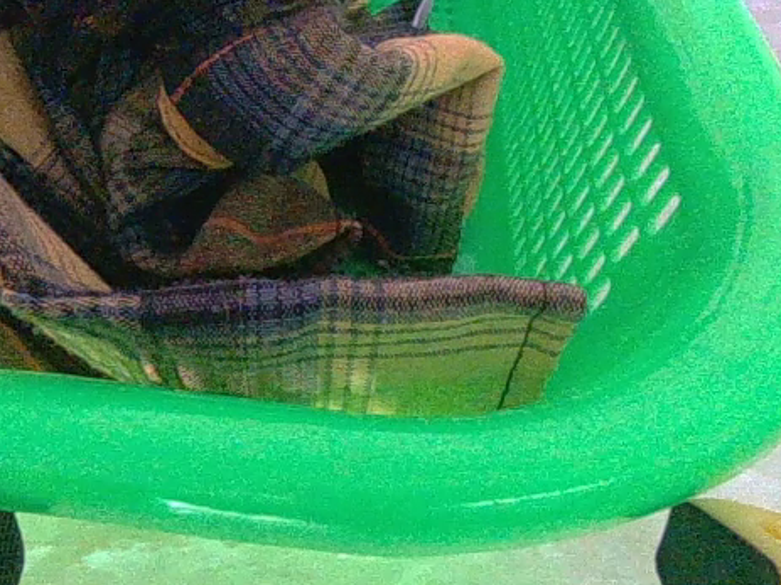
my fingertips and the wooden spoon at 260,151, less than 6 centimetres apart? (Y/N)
This image doesn't seem to have a wooden spoon in it.
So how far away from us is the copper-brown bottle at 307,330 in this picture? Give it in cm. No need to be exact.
There isn't a copper-brown bottle in this view.
